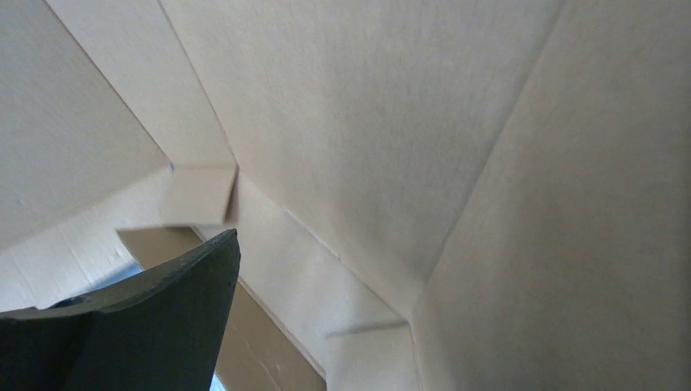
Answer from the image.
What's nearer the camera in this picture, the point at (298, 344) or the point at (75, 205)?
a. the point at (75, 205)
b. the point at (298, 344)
b
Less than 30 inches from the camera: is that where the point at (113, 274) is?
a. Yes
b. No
a
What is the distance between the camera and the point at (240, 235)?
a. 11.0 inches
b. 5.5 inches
a
